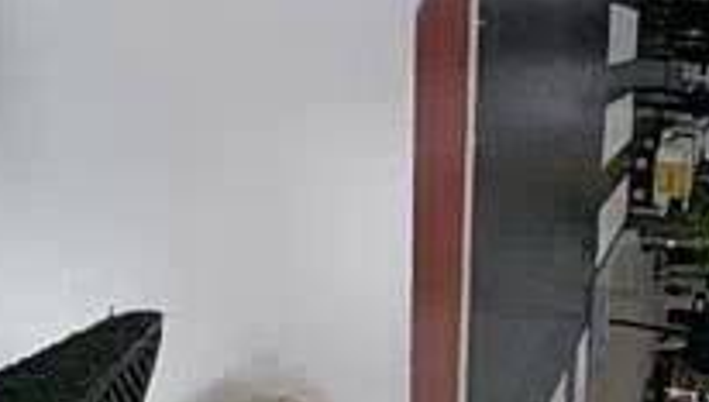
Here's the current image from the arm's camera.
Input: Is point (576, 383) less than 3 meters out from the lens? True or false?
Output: false
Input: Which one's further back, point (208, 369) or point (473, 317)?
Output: point (473, 317)
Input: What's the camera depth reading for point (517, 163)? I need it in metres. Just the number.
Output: 3.91
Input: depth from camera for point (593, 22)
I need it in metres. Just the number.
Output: 5.47
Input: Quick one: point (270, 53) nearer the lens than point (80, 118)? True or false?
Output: false
